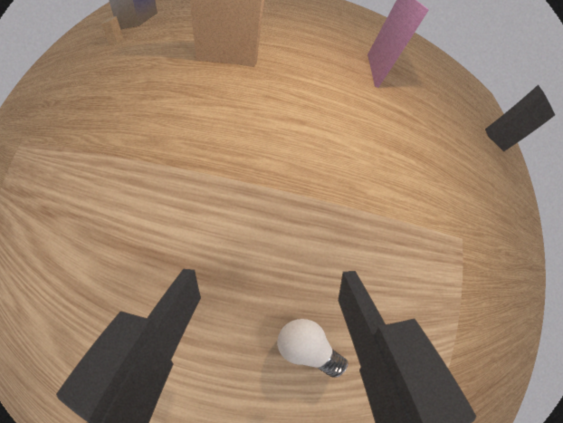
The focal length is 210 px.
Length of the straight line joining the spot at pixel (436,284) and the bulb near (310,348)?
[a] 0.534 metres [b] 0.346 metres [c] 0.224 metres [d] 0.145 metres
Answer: [c]
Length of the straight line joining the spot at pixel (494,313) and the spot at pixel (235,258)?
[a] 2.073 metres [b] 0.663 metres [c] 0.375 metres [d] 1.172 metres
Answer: [a]
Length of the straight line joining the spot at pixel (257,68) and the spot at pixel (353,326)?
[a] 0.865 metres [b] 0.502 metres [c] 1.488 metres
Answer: [c]
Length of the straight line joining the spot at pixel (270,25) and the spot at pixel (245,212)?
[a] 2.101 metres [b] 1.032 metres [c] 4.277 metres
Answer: [a]
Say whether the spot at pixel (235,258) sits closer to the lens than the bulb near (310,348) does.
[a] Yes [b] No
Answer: [b]
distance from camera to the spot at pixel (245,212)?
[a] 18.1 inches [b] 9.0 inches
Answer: [b]
